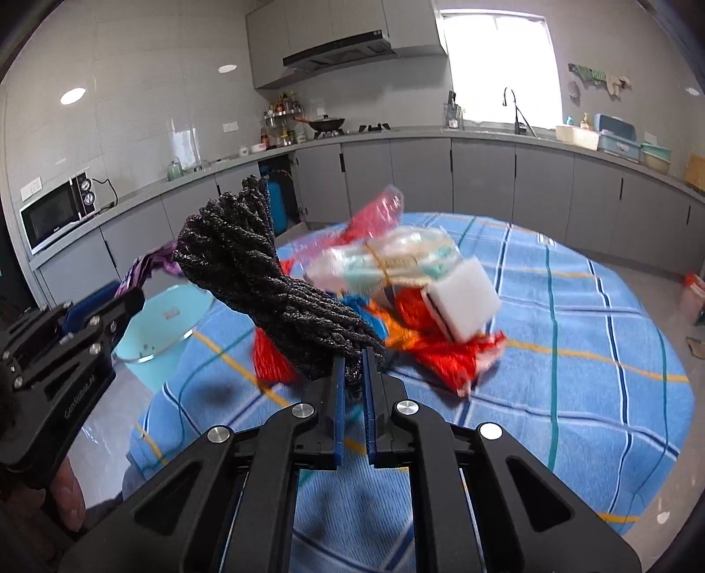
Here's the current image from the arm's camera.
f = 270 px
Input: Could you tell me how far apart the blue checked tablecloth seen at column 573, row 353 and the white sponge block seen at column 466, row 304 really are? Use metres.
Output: 0.13
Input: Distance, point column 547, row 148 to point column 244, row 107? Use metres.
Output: 2.52
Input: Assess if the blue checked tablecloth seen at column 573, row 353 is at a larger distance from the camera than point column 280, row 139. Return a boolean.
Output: False
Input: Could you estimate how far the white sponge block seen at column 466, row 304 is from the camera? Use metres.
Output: 0.21
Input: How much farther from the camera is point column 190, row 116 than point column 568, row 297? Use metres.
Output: 1.33
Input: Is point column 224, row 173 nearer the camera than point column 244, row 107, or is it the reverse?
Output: point column 224, row 173
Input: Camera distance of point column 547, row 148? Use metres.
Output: 1.18
